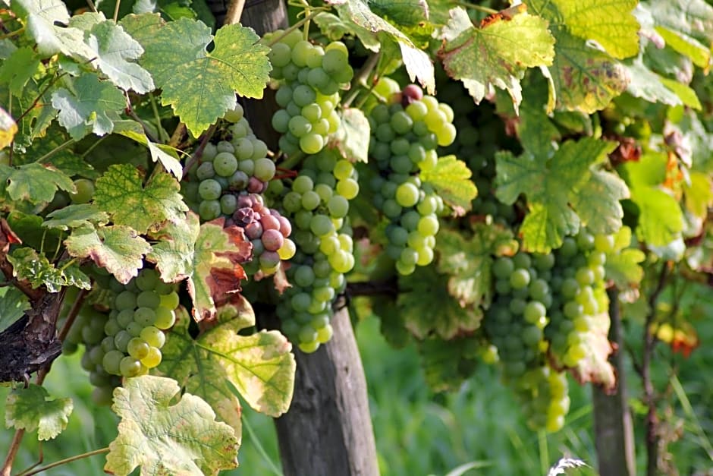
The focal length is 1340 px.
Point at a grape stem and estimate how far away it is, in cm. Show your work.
Pixel: (296, 25)
Edge pixels: (267, 45), (324, 7)
Span in the image = sqrt((324 - 267)^2 + (45 - 7)^2) = 69 px
Real span: about 5.0 cm
Distance = focal length * real span / span in the image = 1340 * 5.0 / 69 = 97.1 cm
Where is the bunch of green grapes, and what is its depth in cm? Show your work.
Pixel: (318, 247)
Edge pixels: (306, 351), (330, 149)
Span in the image = sqrt((330 - 306)^2 + (351 - 149)^2) = 203 px
Real span: about 15.7 cm
Distance = focal length * real span / span in the image = 1340 * 15.7 / 203 = 103.6 cm
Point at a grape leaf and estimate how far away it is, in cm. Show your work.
Pixel: (199, 67)
Edge pixels: (121, 23), (261, 91)
Span in the image = sqrt((261 - 121)^2 + (91 - 23)^2) = 156 px
Real span: about 10.2 cm
Distance = focal length * real span / span in the image = 1340 * 10.2 / 156 = 87.6 cm
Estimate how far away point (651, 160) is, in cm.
127.7
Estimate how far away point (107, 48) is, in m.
0.828
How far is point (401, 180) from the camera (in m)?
1.079
